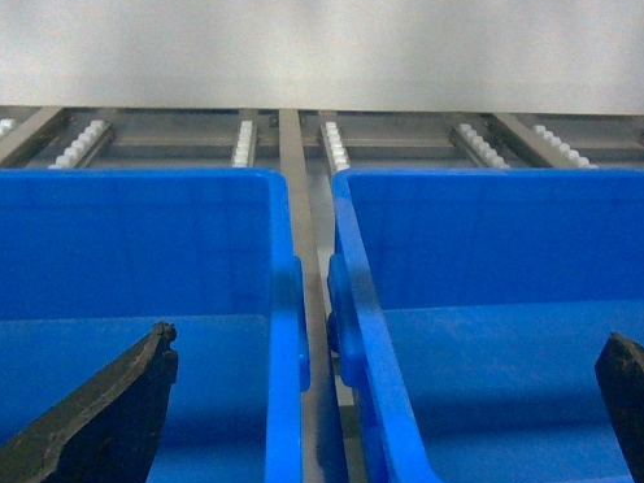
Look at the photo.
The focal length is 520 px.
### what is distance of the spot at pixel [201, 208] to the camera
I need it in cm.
Estimated at 45.3 centimeters.

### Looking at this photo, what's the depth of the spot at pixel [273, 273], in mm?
I'd estimate 333 millimeters.

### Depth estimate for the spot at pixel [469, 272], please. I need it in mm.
It's 522 millimeters away.

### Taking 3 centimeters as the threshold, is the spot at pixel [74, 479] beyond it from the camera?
yes

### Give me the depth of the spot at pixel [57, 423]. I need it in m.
That's 0.072 meters.

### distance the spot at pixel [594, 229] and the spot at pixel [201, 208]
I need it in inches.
approx 15.0 inches

